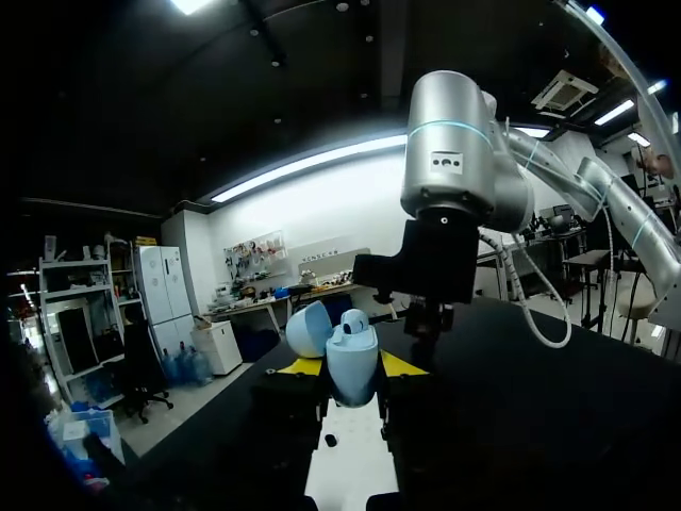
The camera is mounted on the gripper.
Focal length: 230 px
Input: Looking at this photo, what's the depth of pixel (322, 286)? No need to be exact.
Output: 9 feet.
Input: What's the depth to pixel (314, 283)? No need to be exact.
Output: 10 feet.
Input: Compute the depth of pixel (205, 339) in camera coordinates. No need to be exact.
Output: 7 feet.
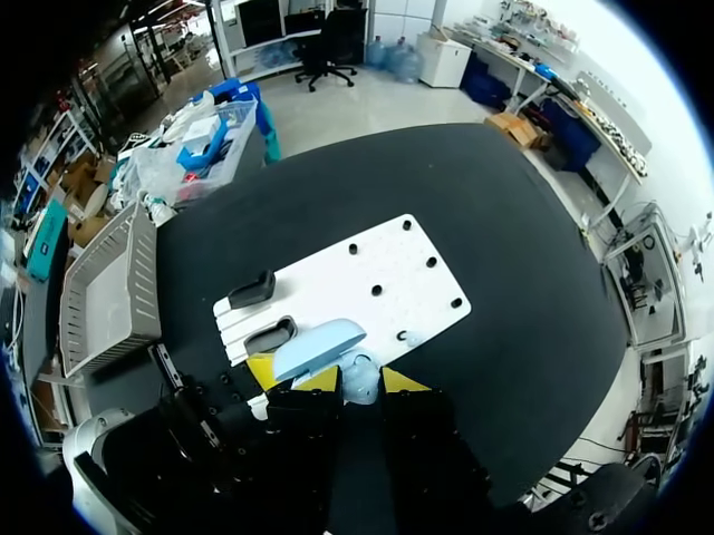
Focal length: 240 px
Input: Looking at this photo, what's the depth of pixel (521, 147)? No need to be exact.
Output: 4 feet.
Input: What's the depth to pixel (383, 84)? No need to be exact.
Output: 6 feet.
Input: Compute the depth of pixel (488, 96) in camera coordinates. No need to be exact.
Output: 6 feet.
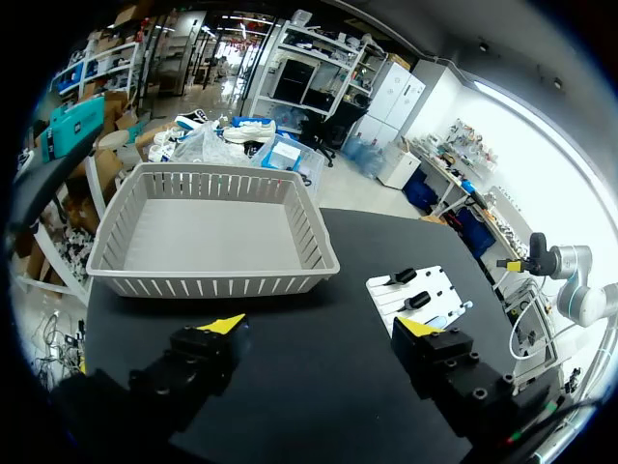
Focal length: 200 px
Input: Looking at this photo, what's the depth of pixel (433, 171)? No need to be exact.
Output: 10 feet.
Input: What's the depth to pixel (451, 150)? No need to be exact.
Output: 9 feet.
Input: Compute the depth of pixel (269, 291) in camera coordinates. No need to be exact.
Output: 1 foot.
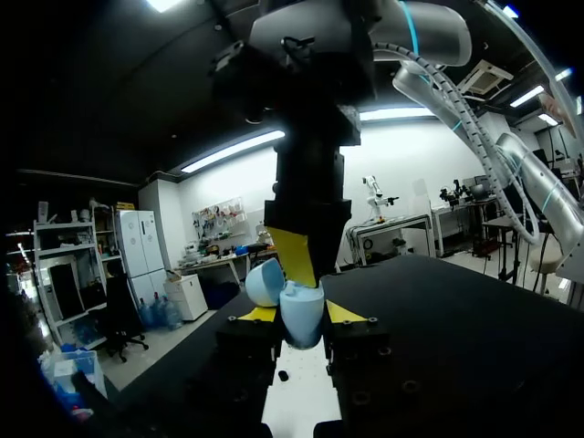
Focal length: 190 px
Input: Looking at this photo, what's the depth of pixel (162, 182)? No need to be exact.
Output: 10 feet.
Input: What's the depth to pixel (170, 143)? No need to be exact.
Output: 10 feet.
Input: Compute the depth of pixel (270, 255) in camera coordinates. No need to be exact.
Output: 9 feet.
